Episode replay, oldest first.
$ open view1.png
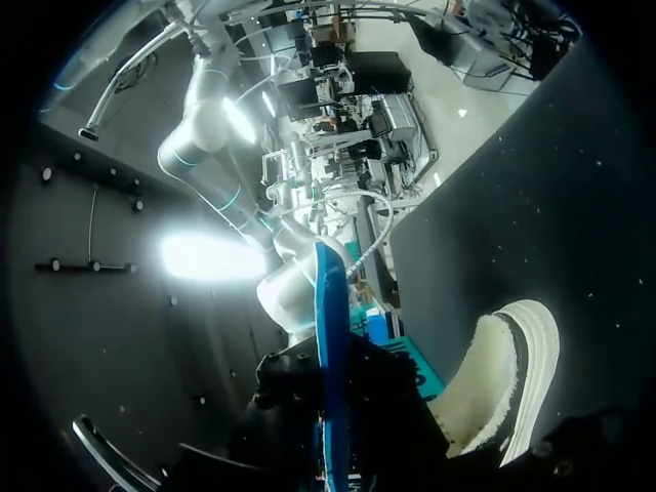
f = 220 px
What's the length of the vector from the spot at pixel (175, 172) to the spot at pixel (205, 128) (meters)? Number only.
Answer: 0.14
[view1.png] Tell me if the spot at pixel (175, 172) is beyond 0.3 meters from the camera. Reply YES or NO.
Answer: YES.
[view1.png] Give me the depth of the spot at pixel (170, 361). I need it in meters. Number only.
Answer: 1.65
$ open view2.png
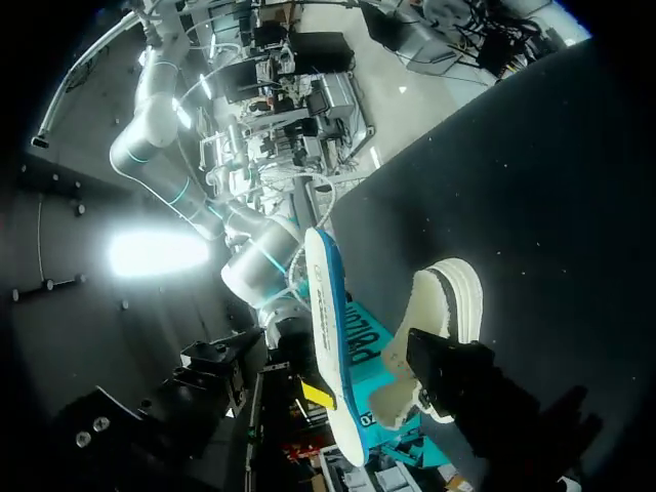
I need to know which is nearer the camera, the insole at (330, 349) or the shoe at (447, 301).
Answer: insole
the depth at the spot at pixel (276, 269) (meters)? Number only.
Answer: 0.39
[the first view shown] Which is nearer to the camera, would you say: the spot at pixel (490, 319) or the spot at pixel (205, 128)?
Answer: spot at pixel (490, 319)
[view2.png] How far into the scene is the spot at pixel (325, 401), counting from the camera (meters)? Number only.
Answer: 0.17
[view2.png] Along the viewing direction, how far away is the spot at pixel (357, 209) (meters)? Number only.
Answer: 0.49
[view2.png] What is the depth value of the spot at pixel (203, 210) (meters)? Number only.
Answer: 0.54
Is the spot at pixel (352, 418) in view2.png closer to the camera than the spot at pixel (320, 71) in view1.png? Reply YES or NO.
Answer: YES.
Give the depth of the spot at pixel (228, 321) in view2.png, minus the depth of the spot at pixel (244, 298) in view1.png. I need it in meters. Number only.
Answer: 0.94
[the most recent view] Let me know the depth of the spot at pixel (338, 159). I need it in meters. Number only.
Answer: 2.43
